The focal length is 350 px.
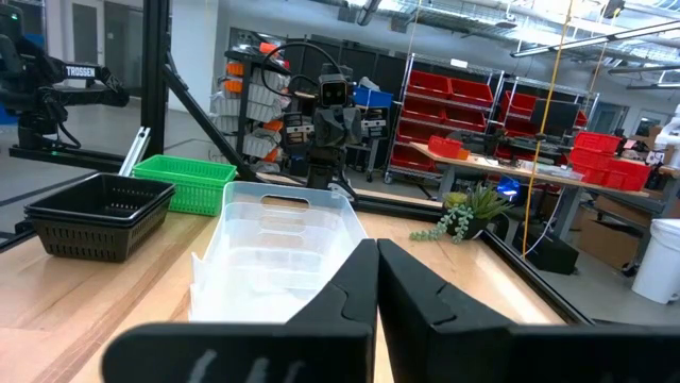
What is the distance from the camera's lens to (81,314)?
321 mm

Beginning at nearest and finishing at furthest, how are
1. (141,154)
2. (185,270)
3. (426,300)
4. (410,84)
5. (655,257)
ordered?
(426,300) < (185,270) < (141,154) < (655,257) < (410,84)

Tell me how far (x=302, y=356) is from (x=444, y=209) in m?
0.71

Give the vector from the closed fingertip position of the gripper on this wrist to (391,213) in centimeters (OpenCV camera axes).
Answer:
(10.1, 2.6, 64.5)

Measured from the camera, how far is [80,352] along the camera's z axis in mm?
282

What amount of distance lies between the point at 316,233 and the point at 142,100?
51.7 centimetres

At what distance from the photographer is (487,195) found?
666 mm

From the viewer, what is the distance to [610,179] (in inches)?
95.87

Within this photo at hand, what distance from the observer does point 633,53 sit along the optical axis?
164.96 inches

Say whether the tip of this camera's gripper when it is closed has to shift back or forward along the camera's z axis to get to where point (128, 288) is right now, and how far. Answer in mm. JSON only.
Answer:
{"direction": "forward", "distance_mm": 261}

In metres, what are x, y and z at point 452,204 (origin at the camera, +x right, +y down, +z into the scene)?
(0.227, 0.024, 0.699)

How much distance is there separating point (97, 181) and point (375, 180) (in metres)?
3.79

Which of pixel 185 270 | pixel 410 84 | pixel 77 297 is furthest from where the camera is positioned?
pixel 410 84

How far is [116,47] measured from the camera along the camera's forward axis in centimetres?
337.2

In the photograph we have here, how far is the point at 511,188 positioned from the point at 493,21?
212.7cm

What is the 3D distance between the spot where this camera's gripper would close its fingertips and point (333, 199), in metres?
0.29

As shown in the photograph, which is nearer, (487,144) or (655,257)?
(655,257)

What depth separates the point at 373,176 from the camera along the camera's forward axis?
14.022ft

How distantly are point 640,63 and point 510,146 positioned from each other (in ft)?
8.16

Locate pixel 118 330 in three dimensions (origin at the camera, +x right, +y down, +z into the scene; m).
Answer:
(-0.202, 0.125, 0.311)

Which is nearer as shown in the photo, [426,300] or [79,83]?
[426,300]

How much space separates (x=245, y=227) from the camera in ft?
1.22

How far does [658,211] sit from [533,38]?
8.749 ft

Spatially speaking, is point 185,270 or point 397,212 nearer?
point 185,270

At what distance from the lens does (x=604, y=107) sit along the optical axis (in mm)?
4372

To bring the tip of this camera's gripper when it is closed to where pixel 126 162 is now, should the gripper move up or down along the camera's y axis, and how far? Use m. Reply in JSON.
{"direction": "up", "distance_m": 0.076}

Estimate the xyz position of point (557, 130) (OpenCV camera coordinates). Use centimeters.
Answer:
(226.8, -65.4, 357.2)
